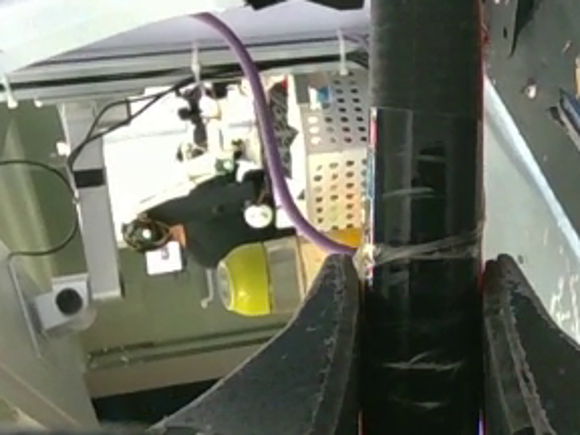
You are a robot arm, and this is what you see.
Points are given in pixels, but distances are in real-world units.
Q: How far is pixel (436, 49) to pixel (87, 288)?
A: about 82.1cm
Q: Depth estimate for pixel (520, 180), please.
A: about 46.5cm
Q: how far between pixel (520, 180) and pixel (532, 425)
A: about 40.5cm
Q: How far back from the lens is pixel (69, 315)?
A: about 90.1cm
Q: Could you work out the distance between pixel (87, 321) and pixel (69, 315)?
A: about 2.2cm
